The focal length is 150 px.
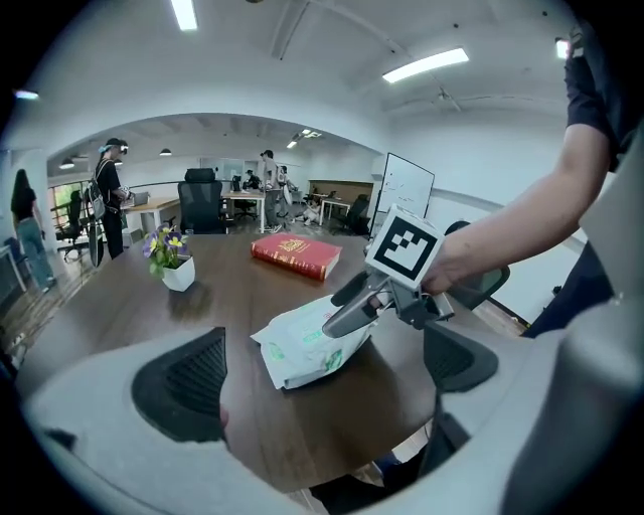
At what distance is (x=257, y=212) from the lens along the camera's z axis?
161.81 inches

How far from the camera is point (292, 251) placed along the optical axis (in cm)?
48.2

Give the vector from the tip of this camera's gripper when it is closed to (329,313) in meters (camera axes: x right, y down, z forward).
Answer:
(-0.003, 0.057, 0.165)

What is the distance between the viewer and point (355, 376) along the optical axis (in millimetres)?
199

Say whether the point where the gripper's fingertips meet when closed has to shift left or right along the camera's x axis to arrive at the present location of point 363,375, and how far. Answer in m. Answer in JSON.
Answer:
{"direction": "right", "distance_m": 0.051}

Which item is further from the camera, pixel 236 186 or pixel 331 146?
pixel 331 146

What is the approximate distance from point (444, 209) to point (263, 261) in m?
3.142

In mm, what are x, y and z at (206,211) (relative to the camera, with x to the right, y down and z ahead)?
(-1350, -484, 1419)

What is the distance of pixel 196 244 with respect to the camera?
51.3 centimetres

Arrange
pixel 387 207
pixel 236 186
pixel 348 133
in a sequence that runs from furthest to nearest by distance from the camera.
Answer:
pixel 236 186 → pixel 348 133 → pixel 387 207

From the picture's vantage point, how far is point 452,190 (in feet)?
6.961

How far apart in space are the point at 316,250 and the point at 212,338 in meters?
0.441

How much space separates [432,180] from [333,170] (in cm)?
360.0

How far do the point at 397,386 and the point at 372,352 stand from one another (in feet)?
0.242

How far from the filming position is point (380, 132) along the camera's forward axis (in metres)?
2.889

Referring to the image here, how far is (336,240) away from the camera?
80.4 cm

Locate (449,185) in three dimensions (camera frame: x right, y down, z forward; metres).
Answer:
(2.195, -1.241, 2.152)

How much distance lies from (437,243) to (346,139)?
11.634ft

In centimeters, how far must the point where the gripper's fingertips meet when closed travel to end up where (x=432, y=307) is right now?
14.9

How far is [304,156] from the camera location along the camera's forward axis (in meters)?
5.516

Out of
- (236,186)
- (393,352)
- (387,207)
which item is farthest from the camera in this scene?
(236,186)

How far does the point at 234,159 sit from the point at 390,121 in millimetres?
5171

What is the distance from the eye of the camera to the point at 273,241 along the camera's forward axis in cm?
52.9

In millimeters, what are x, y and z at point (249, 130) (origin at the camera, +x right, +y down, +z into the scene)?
(-2823, -4530, 4248)

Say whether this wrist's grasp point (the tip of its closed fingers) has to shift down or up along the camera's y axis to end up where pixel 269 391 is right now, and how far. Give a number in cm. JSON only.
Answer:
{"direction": "down", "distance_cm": 13.7}

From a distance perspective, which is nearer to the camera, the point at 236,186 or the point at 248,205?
the point at 236,186

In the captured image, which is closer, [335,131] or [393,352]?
[393,352]
